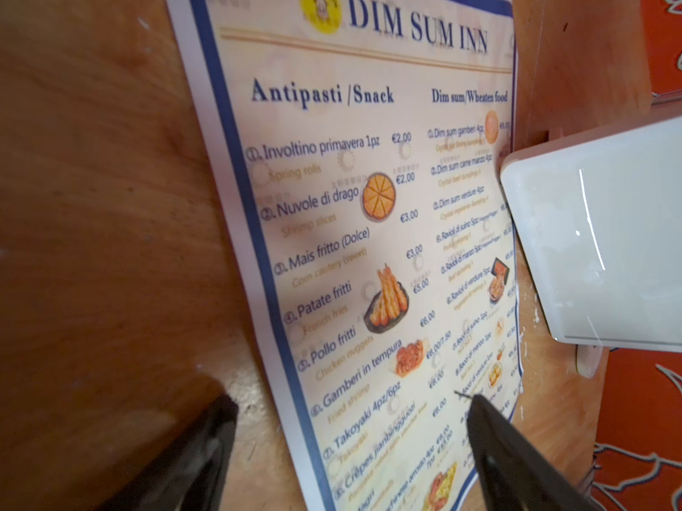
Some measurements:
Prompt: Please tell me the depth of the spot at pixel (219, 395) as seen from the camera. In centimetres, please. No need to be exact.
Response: Around 9 centimetres

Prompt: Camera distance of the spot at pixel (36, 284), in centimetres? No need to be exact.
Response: Around 7 centimetres

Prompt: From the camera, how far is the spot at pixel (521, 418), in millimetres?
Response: Around 272 millimetres

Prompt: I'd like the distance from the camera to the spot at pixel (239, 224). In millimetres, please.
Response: Around 91 millimetres

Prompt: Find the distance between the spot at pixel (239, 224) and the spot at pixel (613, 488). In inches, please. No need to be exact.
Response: Around 35 inches

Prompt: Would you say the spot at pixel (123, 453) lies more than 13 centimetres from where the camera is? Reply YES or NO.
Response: NO

